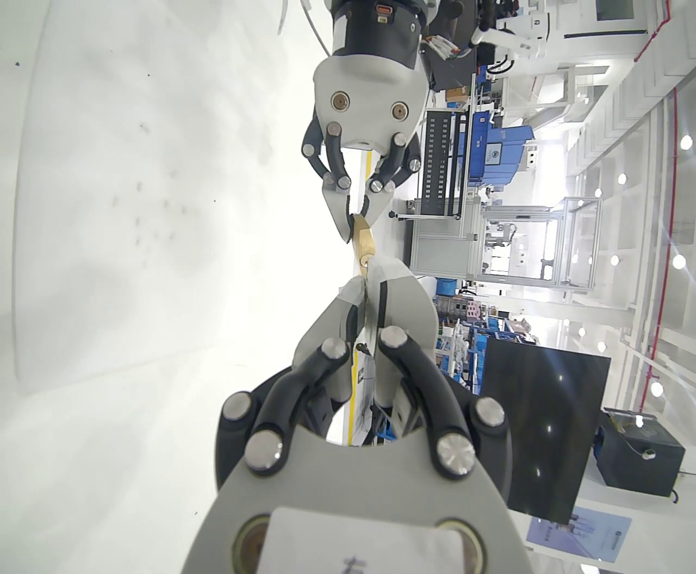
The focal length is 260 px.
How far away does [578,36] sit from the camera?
4.675 meters

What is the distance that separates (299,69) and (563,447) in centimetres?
257.3

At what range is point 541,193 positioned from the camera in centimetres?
658.8

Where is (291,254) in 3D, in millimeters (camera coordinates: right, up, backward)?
(-94, 32, -402)

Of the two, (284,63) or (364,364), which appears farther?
(364,364)

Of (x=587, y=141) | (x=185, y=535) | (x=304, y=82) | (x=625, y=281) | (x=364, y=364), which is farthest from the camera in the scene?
(x=587, y=141)

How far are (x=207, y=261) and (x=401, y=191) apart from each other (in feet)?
9.828

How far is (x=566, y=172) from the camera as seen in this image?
6.384 m

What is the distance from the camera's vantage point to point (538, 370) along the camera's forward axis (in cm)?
177.2

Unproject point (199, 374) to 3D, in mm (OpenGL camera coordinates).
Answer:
(-174, -113, -284)

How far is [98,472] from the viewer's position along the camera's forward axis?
0.201 m

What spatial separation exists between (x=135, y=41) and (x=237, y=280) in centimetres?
24.3

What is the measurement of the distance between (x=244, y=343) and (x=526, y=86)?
339.44 inches

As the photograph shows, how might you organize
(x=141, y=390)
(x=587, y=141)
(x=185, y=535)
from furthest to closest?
(x=587, y=141) → (x=185, y=535) → (x=141, y=390)

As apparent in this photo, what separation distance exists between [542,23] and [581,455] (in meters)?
4.342

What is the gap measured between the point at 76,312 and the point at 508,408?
2350 millimetres

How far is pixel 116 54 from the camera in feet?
0.599

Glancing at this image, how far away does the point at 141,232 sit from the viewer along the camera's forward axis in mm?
219

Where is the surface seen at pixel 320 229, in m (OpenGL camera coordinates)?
(-0.055, 0.081, -0.462)

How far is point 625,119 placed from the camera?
180.35 inches

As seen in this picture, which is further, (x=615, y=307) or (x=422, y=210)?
(x=615, y=307)

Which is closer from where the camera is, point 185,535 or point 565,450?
point 185,535

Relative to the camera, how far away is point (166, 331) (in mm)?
248
